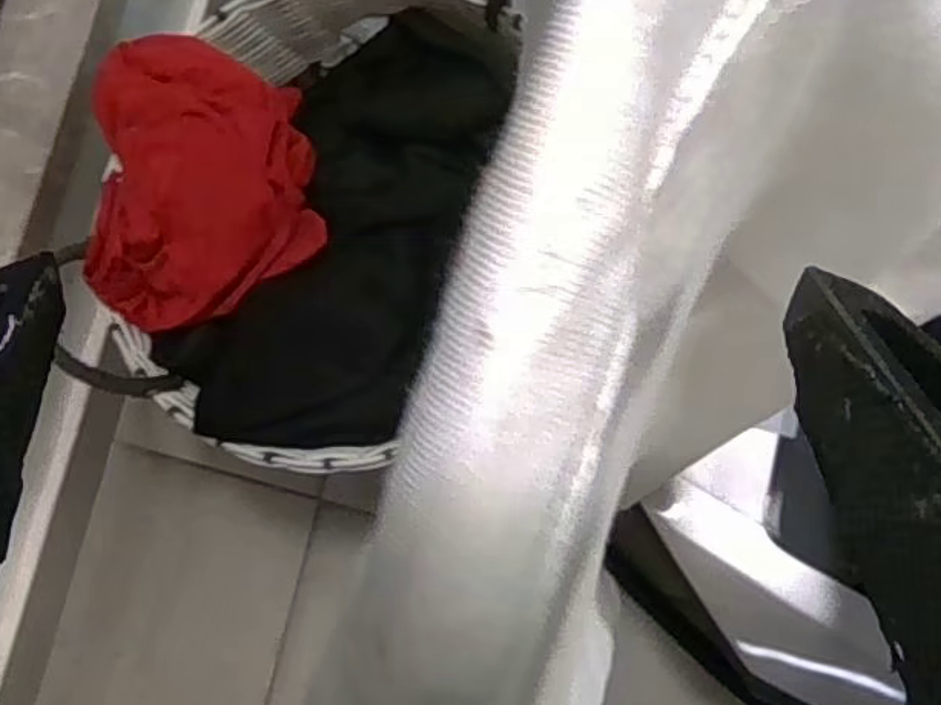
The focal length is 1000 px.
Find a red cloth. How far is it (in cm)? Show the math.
Pixel: (209, 226)
Opposite edges: (202, 321), (216, 49)
Apparent size = √((216 - 202)² + (321 - 49)²) = 272 px
Real size ≈ 18.2 cm
Depth = focal length · real size / apparent size = 1000 · 18.2 / 272 = 66.9 cm
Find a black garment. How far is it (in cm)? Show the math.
Pixel: (298, 364)
Opposite edges: (255, 442), (411, 12)
Apparent size = √((411 - 255)² + (442 - 12)²) = 457 px
Real size ≈ 31.2 cm
Depth = focal length · real size / apparent size = 1000 · 31.2 / 457 = 68.3 cm
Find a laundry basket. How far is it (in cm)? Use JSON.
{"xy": [292, 26], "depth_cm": 72.1}
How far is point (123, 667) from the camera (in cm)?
100.5
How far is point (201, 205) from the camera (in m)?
0.65
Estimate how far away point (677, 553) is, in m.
0.63
